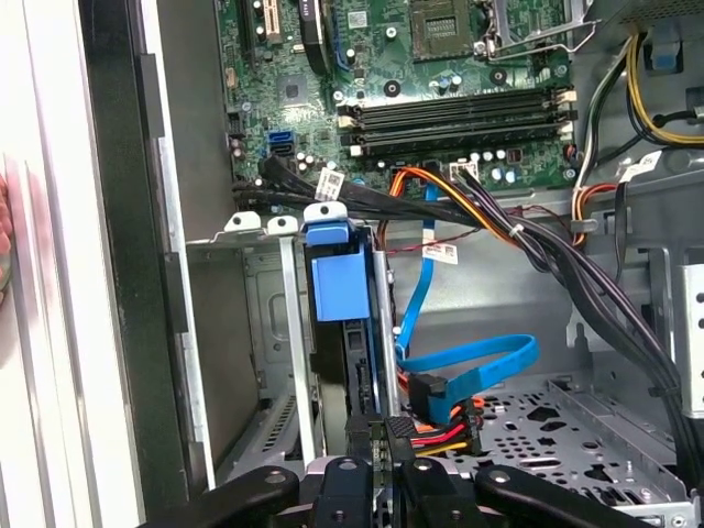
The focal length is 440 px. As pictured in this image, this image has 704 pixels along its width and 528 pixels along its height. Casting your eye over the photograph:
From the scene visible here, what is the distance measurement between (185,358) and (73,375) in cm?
24.8

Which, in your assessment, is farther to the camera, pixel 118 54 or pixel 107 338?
pixel 107 338

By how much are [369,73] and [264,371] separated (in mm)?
235

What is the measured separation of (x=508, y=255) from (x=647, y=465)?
165 mm

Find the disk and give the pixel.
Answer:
[338,279]

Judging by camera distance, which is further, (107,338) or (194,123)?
(107,338)

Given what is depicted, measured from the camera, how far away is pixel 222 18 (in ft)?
1.034

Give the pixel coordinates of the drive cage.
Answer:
(289, 330)

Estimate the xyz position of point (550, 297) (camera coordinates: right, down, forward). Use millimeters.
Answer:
(153, 22, 331)

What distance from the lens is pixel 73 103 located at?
1.124 ft

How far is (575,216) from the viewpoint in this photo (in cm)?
29.7

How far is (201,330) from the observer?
0.765 ft

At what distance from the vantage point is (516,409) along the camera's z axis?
29.9 cm

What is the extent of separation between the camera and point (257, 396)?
0.325 m

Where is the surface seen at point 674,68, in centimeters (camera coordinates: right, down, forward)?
(23.5, -14.4, 31.1)

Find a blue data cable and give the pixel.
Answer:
[495, 353]

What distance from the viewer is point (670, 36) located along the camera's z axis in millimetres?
305

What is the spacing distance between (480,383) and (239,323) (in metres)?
0.177

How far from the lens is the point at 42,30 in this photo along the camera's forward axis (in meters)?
0.341

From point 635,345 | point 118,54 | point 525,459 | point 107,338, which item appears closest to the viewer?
point 118,54
